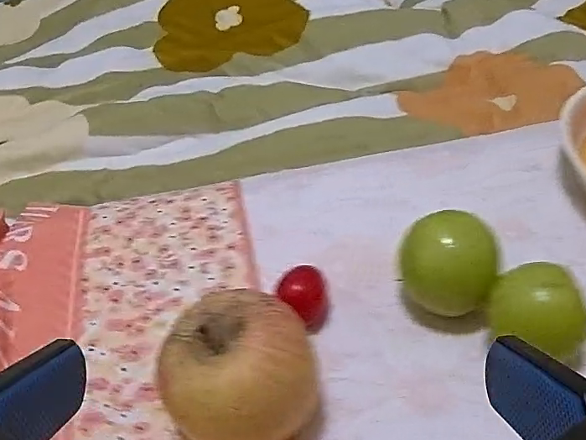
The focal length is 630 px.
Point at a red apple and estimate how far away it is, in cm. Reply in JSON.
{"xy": [302, 287], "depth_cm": 32.4}
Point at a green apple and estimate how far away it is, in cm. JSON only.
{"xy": [451, 254], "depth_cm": 30.5}
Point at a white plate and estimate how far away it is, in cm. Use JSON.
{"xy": [577, 117], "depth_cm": 41.4}
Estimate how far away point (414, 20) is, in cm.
94.4
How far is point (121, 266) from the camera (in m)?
0.387
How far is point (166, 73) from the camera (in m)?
0.958
